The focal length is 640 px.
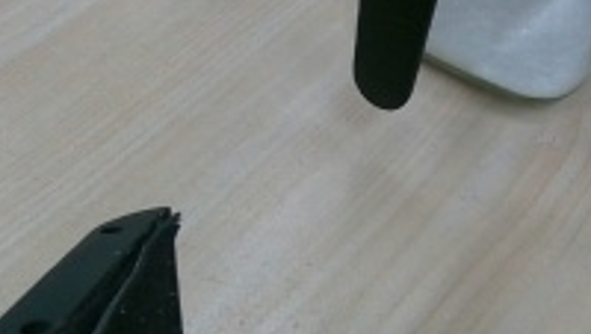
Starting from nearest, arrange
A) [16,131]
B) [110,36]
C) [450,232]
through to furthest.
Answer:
[450,232] → [16,131] → [110,36]

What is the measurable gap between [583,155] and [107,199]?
12.5 centimetres

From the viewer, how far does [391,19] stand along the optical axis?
13.6 centimetres

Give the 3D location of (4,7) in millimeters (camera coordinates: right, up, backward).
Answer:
(-88, 48, -207)

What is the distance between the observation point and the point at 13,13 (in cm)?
20.5

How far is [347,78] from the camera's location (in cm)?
18.7

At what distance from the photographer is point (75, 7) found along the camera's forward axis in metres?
0.206

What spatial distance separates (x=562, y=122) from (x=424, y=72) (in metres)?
0.042

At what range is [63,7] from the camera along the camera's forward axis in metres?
0.206

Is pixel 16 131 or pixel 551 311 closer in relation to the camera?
pixel 551 311

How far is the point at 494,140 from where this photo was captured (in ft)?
0.562

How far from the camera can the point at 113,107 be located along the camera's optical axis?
0.594 ft

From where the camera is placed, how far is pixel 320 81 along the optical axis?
0.186 m

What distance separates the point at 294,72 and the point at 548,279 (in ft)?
0.298

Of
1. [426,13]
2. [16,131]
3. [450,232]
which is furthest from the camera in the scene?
[16,131]

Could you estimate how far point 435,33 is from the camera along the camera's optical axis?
18.1 cm

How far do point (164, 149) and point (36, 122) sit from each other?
3.6 centimetres

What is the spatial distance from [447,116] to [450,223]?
3.5 centimetres

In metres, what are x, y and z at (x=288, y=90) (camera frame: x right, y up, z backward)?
(-0.002, 0.022, -0.184)

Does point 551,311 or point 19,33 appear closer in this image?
point 551,311

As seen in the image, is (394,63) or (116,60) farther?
(116,60)

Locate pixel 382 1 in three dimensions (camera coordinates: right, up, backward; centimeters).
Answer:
(1.8, 3.4, -13.4)

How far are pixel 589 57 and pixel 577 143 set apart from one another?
2.4cm
